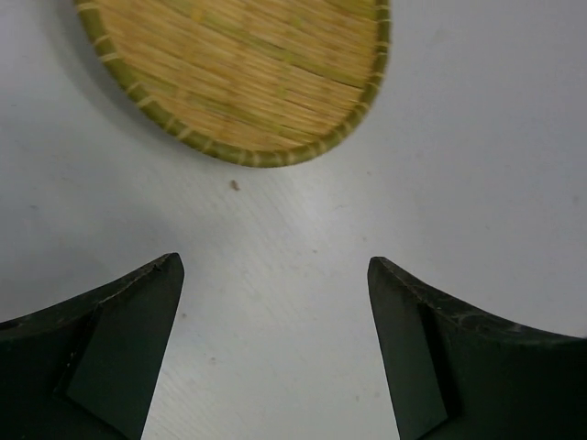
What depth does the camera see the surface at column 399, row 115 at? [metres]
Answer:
0.266 metres
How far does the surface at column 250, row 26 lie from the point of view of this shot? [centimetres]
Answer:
19.9 centimetres
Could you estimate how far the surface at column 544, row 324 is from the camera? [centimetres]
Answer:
39.2 centimetres
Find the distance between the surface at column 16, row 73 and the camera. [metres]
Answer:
0.158 metres
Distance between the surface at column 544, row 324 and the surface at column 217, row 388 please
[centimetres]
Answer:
37.0 centimetres
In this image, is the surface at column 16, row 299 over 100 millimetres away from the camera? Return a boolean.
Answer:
true
